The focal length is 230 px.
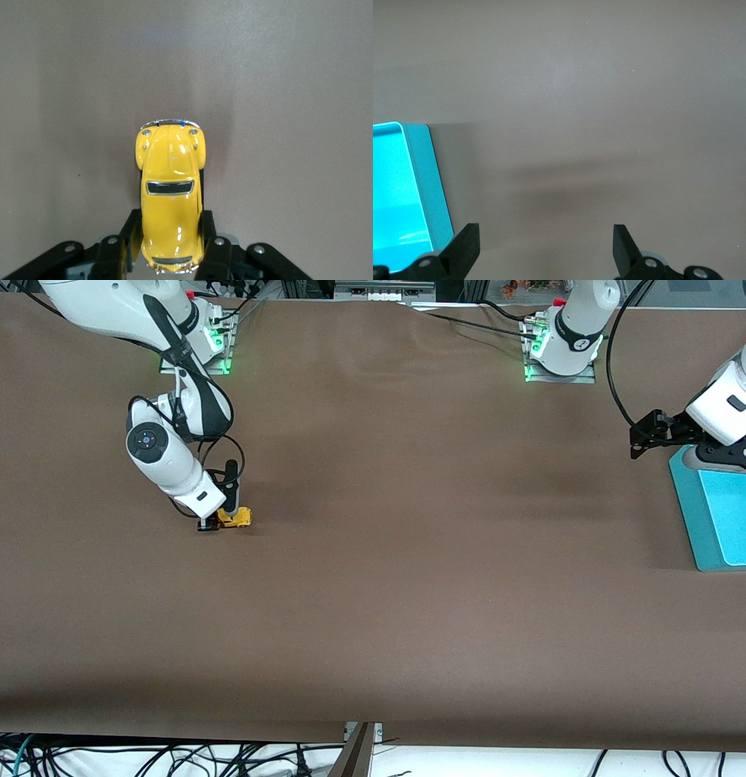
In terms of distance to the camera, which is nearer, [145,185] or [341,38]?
[145,185]

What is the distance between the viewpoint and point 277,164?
16.8 centimetres

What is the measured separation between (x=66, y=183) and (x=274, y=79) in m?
0.169

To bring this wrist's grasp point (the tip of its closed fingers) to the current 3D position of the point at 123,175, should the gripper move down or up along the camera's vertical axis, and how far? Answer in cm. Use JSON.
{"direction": "up", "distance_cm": 3.5}

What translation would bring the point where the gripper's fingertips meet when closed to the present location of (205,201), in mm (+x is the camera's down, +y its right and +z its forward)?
(-15, 24, 6)

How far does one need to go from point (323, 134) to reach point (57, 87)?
0.640 ft

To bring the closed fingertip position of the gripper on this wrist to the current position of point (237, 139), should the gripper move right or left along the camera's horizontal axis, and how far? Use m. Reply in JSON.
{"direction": "right", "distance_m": 0.047}

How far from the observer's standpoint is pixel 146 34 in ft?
0.506

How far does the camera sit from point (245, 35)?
15.6 cm

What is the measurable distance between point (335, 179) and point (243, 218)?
0.076 m

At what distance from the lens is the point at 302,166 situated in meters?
0.169

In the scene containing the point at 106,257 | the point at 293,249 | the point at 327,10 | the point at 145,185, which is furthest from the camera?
the point at 293,249

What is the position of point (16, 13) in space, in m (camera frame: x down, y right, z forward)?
(-0.085, -0.115, 0.150)

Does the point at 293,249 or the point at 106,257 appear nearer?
the point at 106,257

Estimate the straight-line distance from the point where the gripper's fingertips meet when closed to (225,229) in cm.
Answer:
4.1

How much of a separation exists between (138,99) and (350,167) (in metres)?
0.166

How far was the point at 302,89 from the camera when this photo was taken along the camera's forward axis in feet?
0.532

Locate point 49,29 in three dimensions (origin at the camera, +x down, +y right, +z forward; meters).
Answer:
(-0.076, -0.094, 0.152)

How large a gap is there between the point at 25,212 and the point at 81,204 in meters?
0.042

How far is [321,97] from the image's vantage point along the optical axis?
16.3 cm

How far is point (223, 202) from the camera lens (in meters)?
0.170

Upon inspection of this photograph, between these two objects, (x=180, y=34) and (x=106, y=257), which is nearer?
(x=106, y=257)

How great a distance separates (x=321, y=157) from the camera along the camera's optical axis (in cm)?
16.9

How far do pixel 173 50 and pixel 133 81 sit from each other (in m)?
0.035

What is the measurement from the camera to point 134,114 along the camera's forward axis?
16.1 centimetres

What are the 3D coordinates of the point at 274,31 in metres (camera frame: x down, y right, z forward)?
(-0.076, 0.061, 0.156)

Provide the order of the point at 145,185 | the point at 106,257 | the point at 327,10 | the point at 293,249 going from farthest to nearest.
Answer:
the point at 293,249, the point at 327,10, the point at 145,185, the point at 106,257
